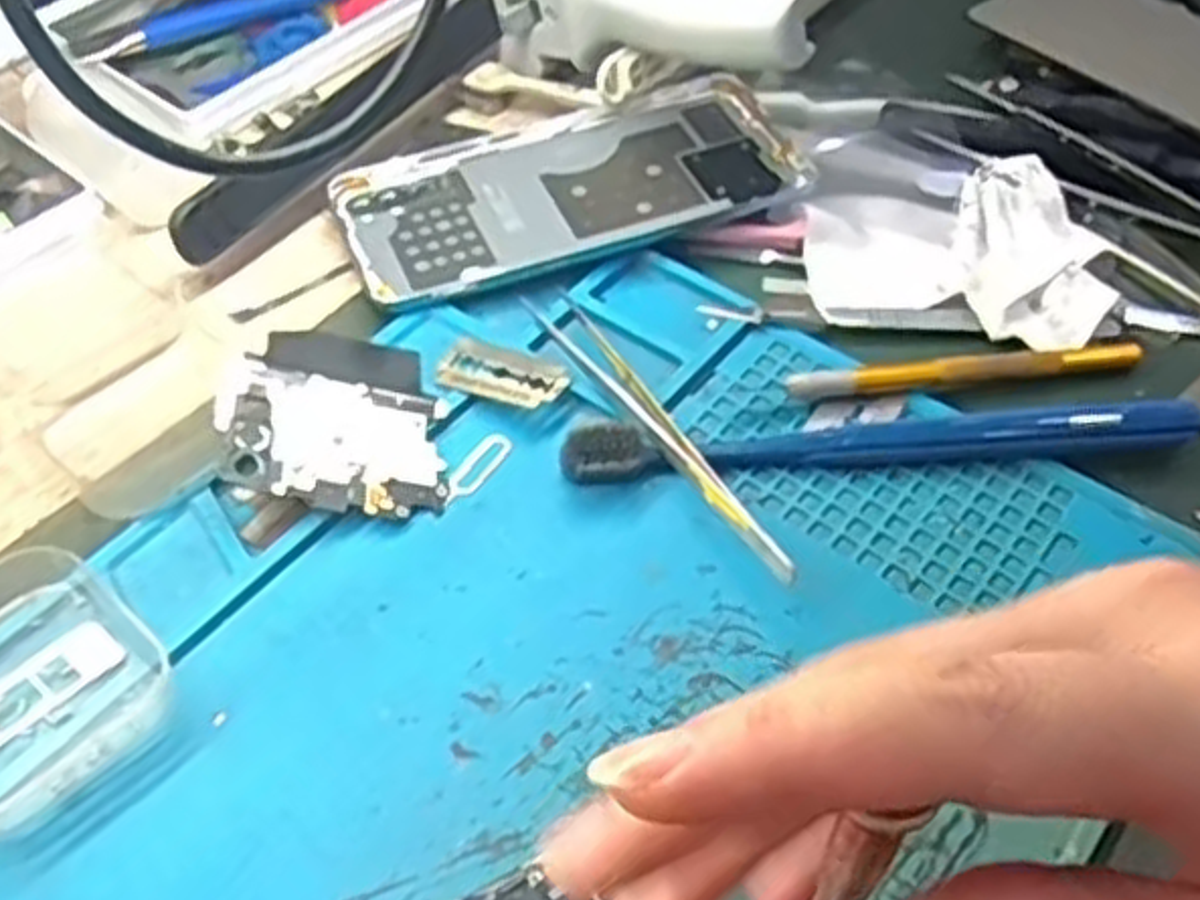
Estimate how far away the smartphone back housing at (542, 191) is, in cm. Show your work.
Edge pixels: (348, 249), (780, 137)
Actual span ≈ 15.5 cm
Span in the image = √((780 − 348)² + (249 − 137)²) = 446 px
Focal length ≈ 1220 px
Depth = focal length × actual span ÷ span in the image = 1220 × 15.5 ÷ 446 = 42.4 cm
